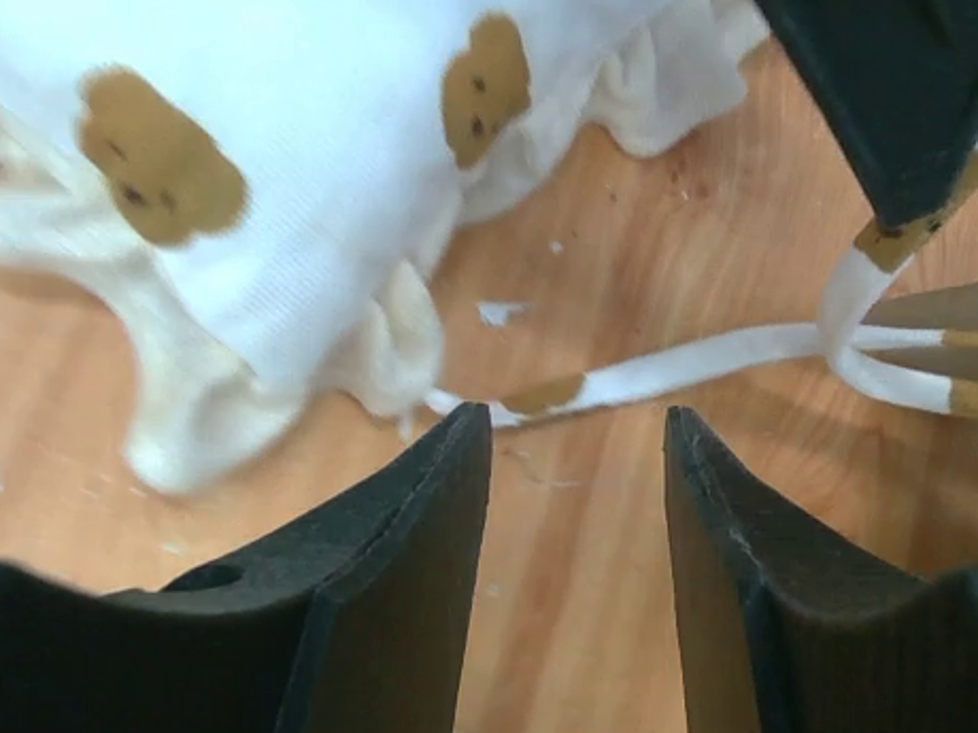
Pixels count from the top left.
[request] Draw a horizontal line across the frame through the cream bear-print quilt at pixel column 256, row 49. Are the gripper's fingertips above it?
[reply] No.
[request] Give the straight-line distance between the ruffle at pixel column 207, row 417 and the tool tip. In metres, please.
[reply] About 0.094m.
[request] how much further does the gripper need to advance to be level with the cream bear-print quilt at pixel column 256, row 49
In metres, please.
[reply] About 0.071m.
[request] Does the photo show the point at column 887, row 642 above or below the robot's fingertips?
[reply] Below.
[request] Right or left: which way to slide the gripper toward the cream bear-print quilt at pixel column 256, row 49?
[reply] Left.
